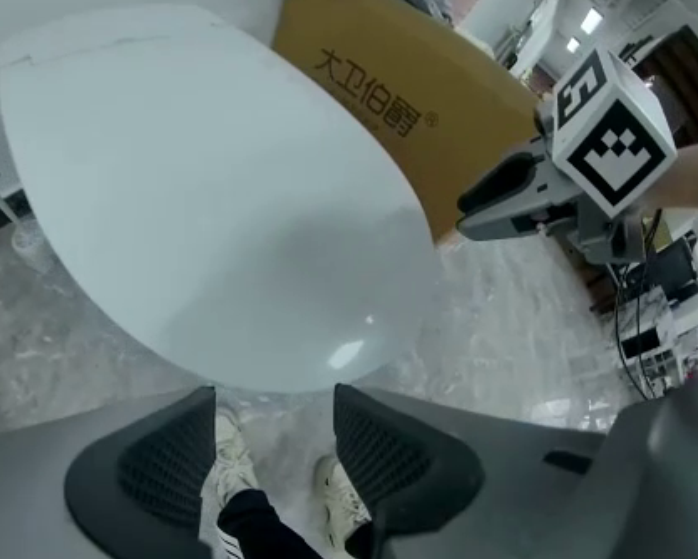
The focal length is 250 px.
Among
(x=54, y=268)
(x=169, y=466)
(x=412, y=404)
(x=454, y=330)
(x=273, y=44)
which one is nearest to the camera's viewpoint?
(x=169, y=466)

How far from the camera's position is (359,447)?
0.083 meters

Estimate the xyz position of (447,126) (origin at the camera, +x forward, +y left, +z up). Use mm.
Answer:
(533, -242, 340)

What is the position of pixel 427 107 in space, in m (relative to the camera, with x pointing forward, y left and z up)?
(0.529, -0.202, 0.388)

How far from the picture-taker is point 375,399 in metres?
0.084

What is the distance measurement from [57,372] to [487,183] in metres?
0.823

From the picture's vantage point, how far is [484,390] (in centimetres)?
95.4

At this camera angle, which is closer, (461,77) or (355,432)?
(355,432)

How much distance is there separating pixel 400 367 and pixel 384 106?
2.430ft

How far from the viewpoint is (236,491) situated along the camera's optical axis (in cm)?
35.3

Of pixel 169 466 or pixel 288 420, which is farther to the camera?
pixel 288 420

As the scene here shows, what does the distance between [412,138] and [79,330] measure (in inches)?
36.60

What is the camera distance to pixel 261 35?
0.572 meters

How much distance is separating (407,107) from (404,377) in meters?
0.747

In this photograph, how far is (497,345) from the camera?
1.107m

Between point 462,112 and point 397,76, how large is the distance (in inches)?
6.86

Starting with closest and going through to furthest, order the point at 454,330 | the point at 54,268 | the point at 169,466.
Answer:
the point at 169,466 → the point at 54,268 → the point at 454,330

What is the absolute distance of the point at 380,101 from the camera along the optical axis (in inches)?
22.56

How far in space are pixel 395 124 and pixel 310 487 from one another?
2.977ft

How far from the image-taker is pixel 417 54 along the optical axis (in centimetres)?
46.2

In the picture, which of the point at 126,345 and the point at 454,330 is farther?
the point at 454,330

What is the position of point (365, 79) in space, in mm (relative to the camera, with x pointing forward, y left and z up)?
(555, -72, 506)

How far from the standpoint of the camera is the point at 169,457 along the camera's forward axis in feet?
0.169
